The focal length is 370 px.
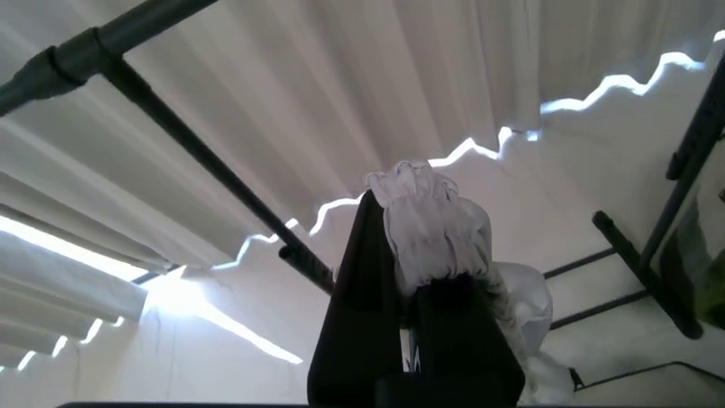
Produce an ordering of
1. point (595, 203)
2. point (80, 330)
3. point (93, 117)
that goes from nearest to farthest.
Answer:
point (93, 117) → point (595, 203) → point (80, 330)

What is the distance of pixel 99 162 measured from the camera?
115.7 cm

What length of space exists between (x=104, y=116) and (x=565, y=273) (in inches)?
56.80

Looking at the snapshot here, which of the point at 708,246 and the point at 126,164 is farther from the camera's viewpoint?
the point at 126,164

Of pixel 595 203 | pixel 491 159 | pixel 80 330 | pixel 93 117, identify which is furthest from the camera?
pixel 80 330

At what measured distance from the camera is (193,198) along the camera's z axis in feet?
4.654

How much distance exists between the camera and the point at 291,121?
1222 mm

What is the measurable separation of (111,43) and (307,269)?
0.441 metres

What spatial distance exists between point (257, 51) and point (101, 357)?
5.060ft

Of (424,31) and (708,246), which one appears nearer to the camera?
(708,246)

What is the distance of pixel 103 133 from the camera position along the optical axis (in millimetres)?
1103

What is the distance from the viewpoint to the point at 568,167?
1307mm

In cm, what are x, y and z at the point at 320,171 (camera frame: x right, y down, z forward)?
(-15.5, -13.4, 143.5)

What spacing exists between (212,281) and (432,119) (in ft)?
3.814

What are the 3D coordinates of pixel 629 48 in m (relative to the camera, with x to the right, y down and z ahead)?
(0.946, -0.555, 1.277)

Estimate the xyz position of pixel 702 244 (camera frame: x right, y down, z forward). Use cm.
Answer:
(71.4, 7.9, 75.8)

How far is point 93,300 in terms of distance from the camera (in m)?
1.531

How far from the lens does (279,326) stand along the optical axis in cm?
139.2

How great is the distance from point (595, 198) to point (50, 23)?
1591 millimetres

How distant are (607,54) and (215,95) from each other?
133.2 cm

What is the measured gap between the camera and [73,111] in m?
1.023

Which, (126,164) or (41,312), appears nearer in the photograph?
(126,164)

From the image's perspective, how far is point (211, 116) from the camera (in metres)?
1.134
